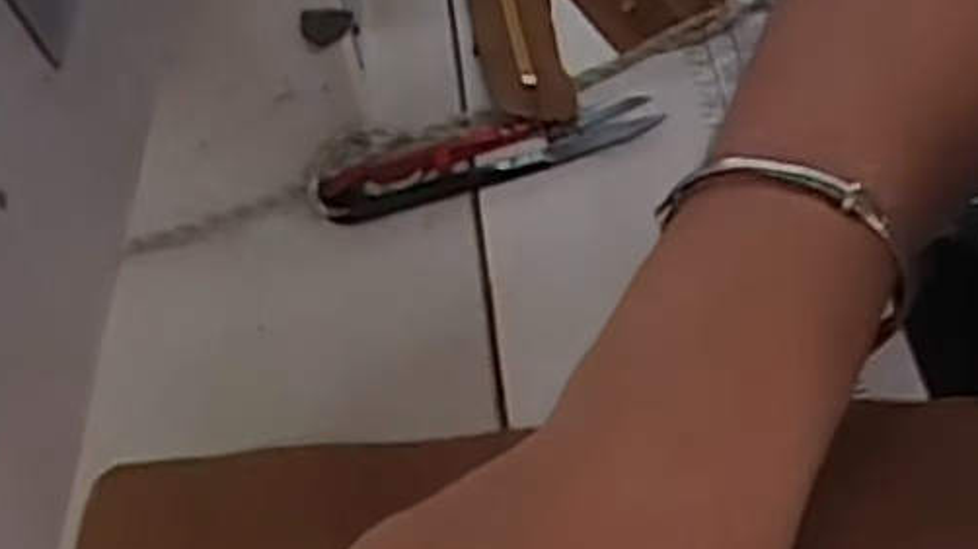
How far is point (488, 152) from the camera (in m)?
0.371
